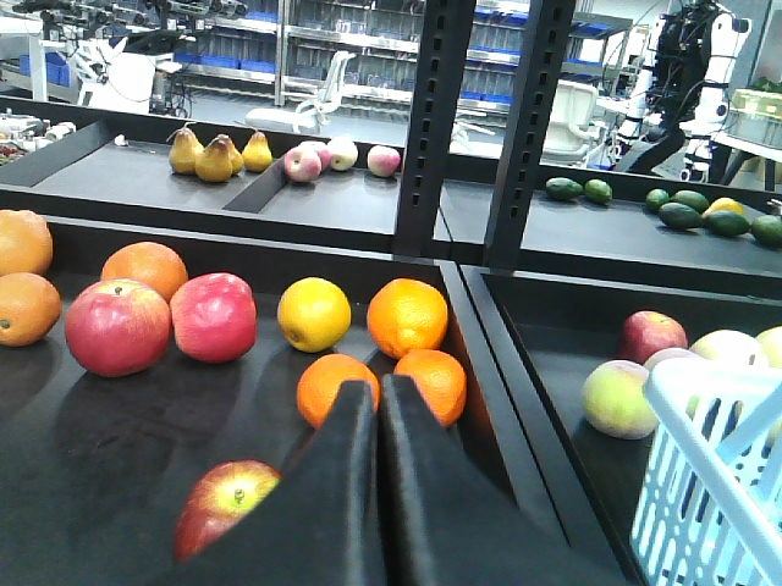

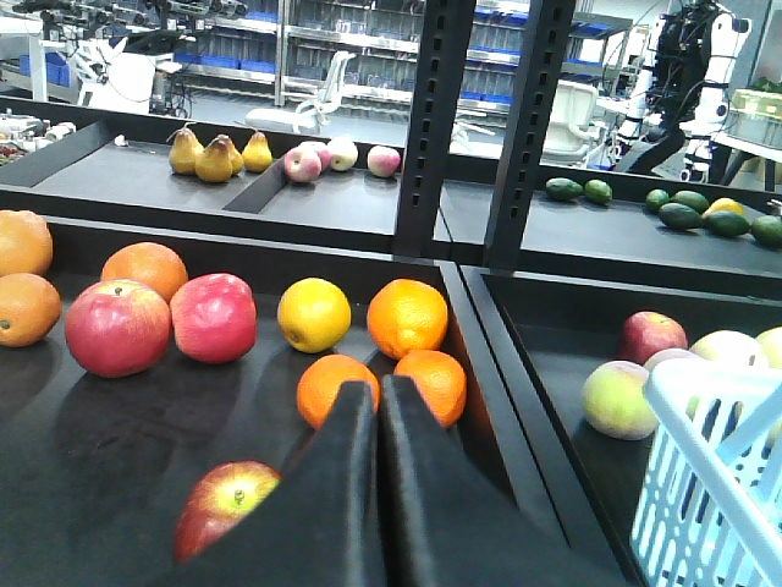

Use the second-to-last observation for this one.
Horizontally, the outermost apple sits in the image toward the left.
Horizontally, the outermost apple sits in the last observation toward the left.
